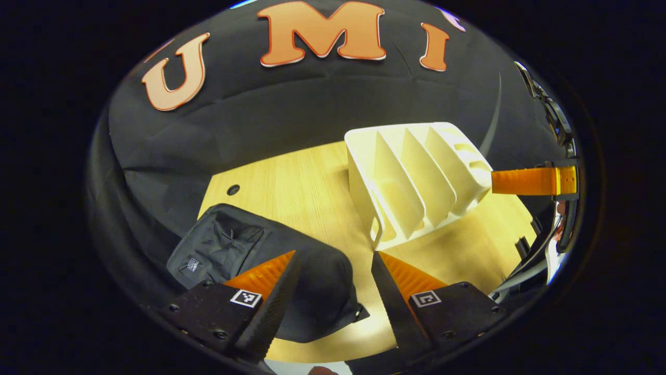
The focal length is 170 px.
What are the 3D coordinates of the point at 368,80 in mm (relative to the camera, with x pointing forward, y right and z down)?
(312, 86, -304)

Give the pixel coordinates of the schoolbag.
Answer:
(316, 278)

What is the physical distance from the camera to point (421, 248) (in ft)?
0.835

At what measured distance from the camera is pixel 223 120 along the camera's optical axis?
31.5 cm

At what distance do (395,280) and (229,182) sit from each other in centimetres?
50.7

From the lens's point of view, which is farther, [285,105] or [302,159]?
[302,159]

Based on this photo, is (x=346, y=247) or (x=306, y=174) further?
(x=306, y=174)

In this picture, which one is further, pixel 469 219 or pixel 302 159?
pixel 302 159

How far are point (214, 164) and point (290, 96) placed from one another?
1.086ft

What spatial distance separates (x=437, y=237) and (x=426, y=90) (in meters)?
0.456

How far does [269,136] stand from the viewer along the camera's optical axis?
401 mm

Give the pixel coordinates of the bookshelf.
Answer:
(416, 182)

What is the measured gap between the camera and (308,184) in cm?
38.1

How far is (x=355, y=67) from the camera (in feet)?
0.898

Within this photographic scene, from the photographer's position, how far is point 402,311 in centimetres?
6.1

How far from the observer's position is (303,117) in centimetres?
37.7

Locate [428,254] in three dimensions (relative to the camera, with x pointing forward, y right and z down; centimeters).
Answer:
(24.4, 17.4, 12.9)

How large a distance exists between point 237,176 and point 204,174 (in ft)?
0.472

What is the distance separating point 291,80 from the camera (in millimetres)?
280
